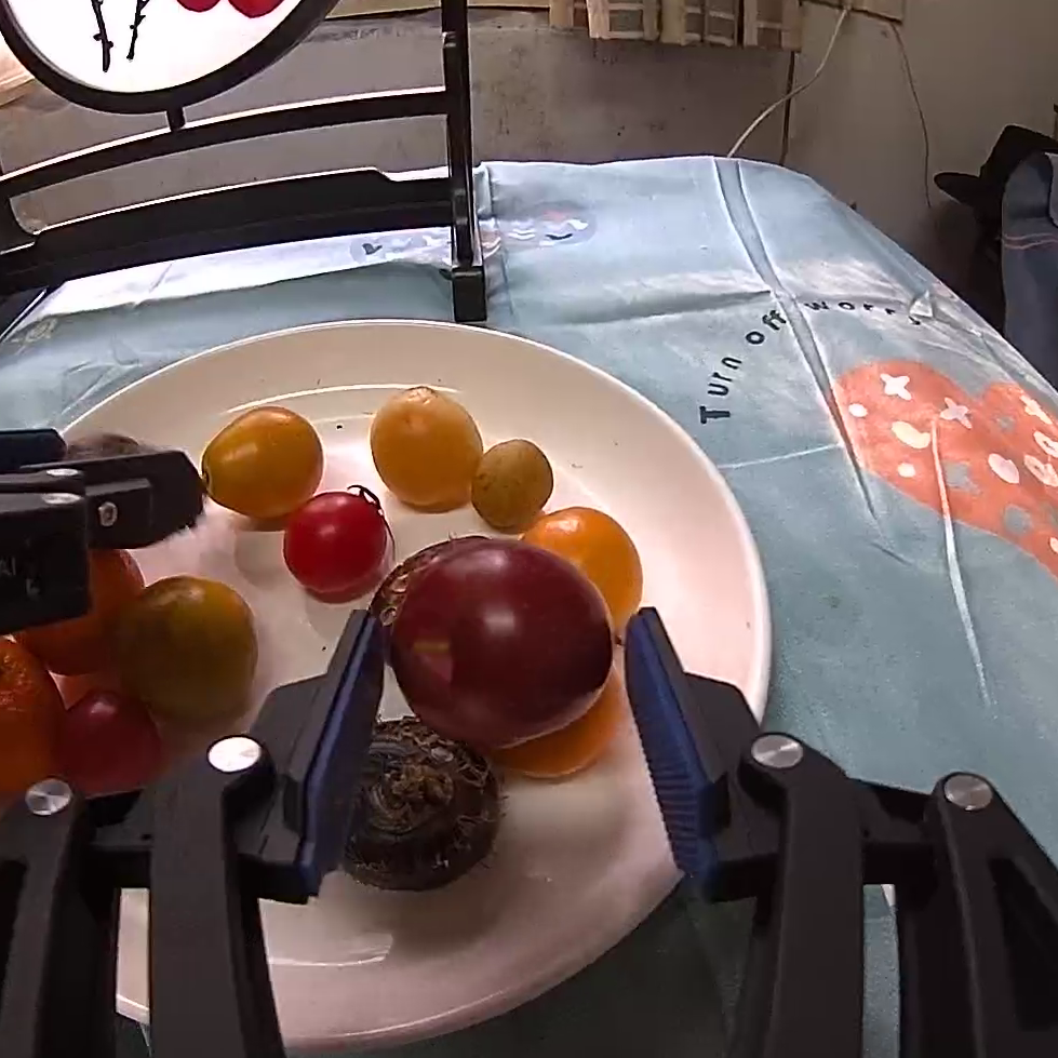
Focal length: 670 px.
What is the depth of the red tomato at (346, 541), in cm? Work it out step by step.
Actual size ~ 3.3 cm
Opposite edges: (285, 562), (387, 528)
Apparent size = sqrt((387 - 285)**2 + (562 - 528)**2) = 108 px
Distance = focal length * actual size / apparent size = 670 * 3.3 / 108 = 20.5 cm
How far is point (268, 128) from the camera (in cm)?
33.5
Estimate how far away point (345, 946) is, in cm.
11.9
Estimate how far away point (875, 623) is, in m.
0.175
